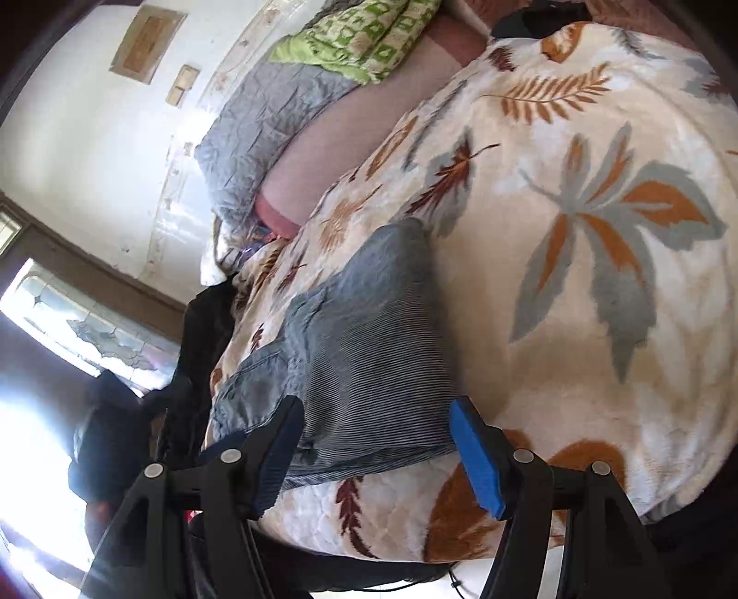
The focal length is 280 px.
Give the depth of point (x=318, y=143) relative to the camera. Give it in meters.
0.589 meters

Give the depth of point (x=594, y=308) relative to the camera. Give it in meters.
0.101 meters

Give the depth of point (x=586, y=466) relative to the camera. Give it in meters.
0.079 meters

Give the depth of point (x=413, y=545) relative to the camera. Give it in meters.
0.129 meters

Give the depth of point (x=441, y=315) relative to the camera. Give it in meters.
0.177 meters

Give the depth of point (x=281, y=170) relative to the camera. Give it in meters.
0.659 meters

